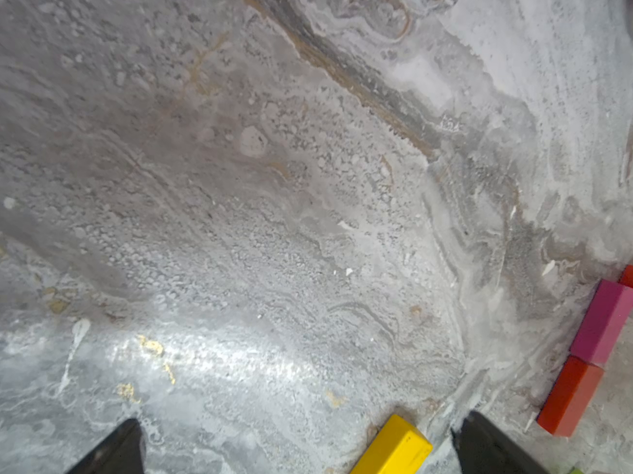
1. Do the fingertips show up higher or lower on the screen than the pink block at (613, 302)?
The fingertips are lower in the photo.
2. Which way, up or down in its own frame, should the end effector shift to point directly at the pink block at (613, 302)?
It's down.
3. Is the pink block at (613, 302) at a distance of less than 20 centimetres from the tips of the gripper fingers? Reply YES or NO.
NO.
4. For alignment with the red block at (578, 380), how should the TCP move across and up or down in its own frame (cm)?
It's 21.5 centimetres right and 11.7 centimetres down.
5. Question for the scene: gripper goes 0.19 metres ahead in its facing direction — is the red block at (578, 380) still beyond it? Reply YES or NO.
NO.
